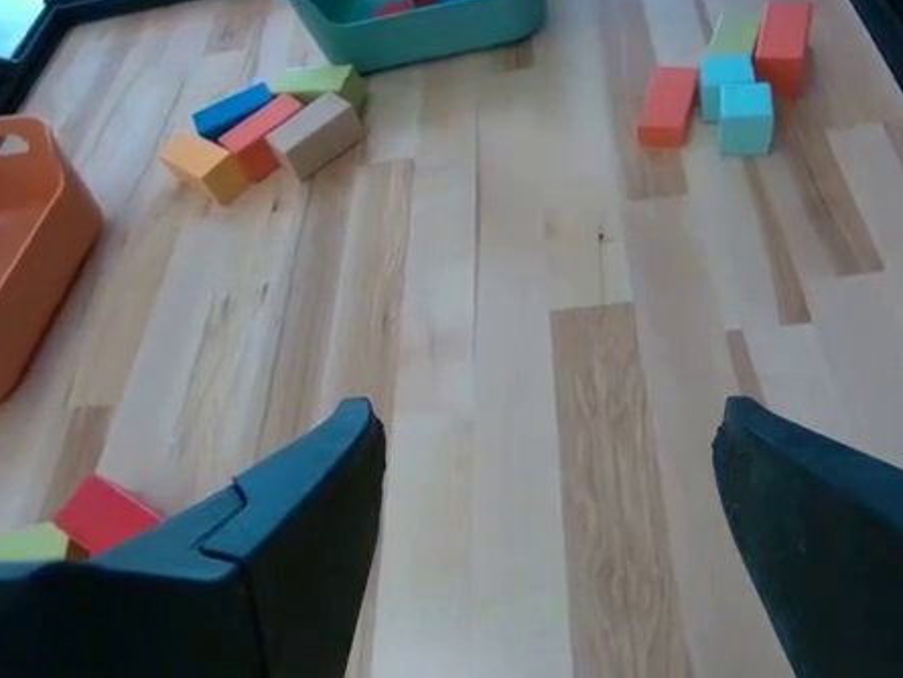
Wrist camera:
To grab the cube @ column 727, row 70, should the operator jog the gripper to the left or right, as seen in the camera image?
Right

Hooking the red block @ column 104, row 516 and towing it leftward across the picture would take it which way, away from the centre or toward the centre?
Away from the centre

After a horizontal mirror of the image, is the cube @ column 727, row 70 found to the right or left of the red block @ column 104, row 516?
Left

